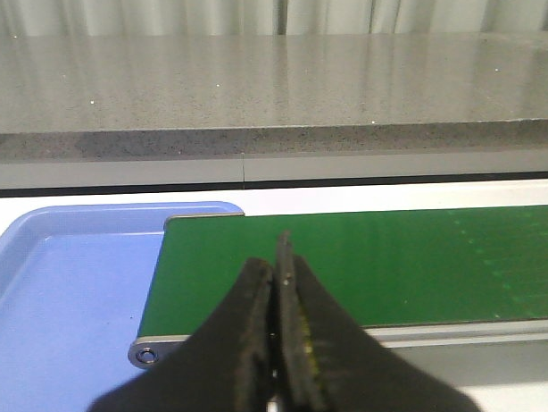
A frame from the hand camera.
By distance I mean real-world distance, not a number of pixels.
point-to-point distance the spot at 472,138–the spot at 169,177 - 16 in
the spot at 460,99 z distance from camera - 25 in
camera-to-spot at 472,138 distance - 23 in
